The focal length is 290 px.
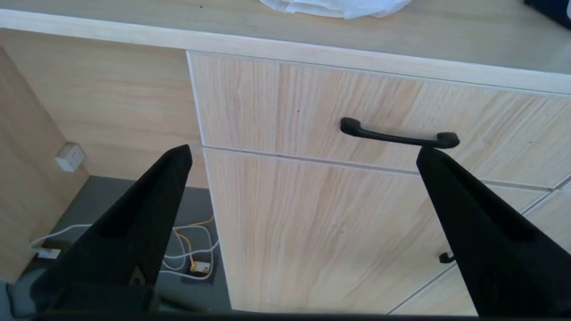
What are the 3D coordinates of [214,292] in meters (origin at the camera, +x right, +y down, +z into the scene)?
(-0.257, 0.463, 1.071)

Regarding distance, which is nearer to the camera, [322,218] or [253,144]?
[253,144]

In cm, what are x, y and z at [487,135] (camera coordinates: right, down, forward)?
(23.1, -3.4, 33.0)

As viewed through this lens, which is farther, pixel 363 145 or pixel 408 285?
pixel 408 285

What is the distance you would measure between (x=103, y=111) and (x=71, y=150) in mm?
253

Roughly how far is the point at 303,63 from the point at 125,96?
885 mm

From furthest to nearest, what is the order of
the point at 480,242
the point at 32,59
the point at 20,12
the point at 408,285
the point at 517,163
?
the point at 32,59 → the point at 408,285 → the point at 517,163 → the point at 20,12 → the point at 480,242

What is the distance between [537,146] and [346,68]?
0.245m

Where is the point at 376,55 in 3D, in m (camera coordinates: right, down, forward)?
(0.085, -0.103, 0.271)

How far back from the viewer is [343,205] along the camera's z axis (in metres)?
0.460

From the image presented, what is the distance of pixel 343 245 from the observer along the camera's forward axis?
1.826 feet

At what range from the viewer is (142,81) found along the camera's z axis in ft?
3.021

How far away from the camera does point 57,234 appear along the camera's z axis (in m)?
1.138

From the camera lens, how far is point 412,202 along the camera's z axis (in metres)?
0.434

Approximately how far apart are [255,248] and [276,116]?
35.2cm

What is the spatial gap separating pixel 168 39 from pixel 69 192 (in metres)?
1.220

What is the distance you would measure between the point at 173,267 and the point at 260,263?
1.969ft

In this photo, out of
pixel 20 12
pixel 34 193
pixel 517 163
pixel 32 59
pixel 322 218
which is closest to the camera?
pixel 20 12

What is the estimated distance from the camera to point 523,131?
12.61 inches

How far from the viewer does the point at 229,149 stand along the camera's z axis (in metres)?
0.395

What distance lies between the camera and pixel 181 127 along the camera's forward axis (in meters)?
1.054

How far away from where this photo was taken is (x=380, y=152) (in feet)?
1.207

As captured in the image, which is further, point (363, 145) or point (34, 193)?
point (34, 193)
